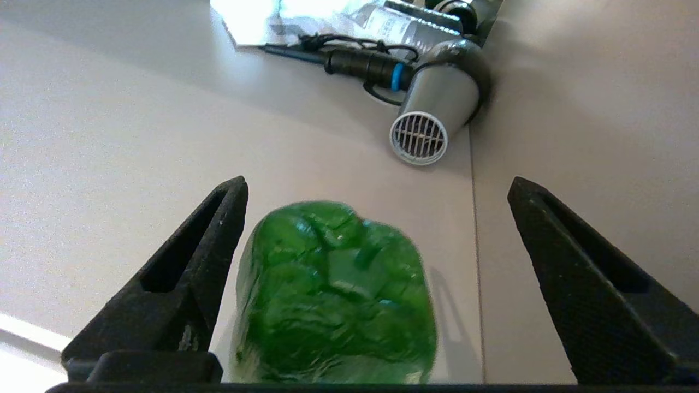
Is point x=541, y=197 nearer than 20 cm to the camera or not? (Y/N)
Y
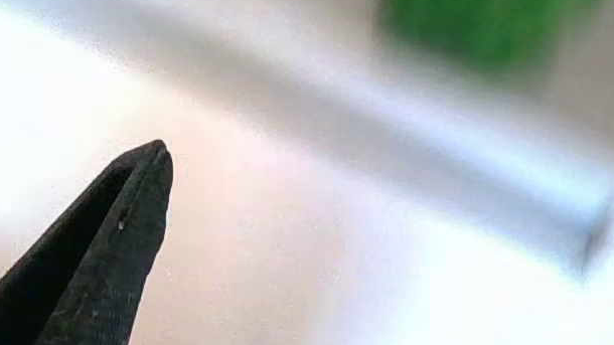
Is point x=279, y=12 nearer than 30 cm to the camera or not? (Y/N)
Y
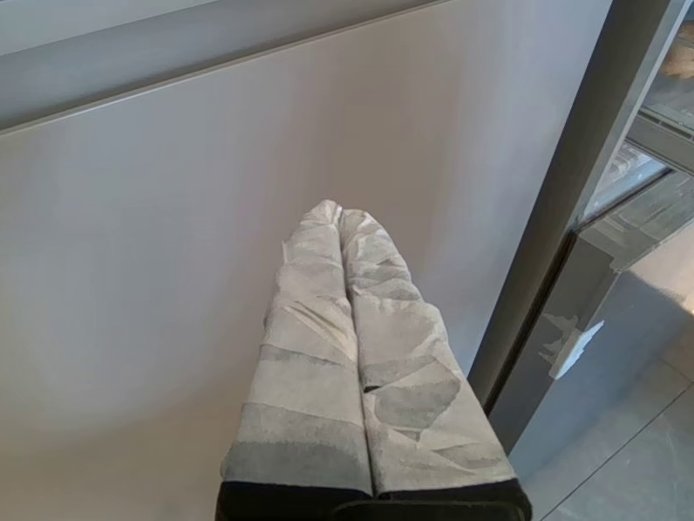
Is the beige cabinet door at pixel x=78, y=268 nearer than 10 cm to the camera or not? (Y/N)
N
